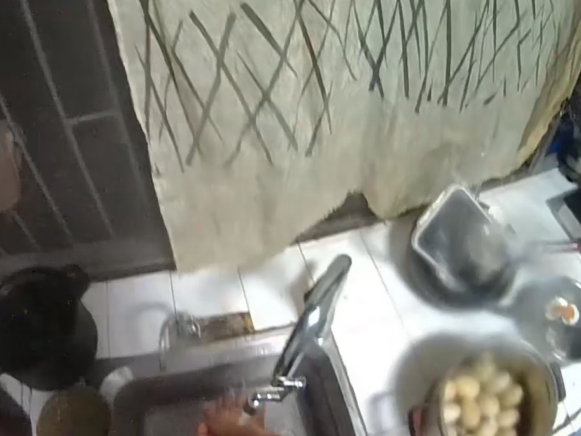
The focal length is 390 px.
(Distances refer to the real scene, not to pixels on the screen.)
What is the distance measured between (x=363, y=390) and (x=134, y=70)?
68.5 centimetres

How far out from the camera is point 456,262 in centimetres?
81.5

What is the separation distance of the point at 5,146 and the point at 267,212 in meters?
0.514

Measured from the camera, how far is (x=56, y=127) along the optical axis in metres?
0.627

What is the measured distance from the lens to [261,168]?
2.049ft

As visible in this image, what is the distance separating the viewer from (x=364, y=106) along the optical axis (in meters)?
0.666

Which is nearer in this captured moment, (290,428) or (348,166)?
(348,166)

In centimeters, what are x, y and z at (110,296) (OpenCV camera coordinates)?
(-38.4, 18.0, 78.1)

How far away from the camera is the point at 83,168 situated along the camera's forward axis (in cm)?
69.4

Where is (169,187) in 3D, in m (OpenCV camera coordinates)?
(-0.186, -0.046, 0.581)

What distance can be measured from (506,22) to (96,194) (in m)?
0.893

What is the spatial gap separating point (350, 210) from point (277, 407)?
0.503 m

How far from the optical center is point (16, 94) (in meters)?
0.542

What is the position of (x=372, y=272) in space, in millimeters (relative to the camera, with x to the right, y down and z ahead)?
(191, 125, 885)

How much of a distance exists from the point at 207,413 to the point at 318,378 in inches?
9.84

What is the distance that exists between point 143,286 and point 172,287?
0.216 ft

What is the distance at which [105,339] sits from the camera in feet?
2.390

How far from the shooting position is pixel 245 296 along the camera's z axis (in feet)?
2.716

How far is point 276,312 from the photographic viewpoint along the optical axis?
0.804 m
